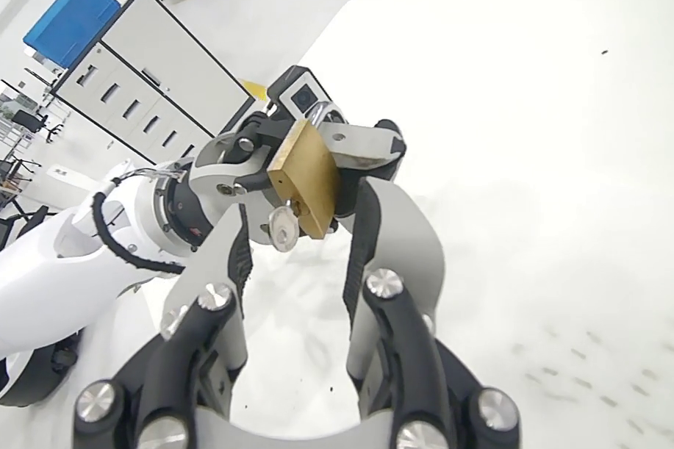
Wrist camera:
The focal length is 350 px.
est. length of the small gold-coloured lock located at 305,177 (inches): 1.7
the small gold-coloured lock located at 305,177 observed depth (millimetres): 153
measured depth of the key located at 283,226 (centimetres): 14.7
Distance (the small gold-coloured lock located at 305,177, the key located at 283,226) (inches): 0.9
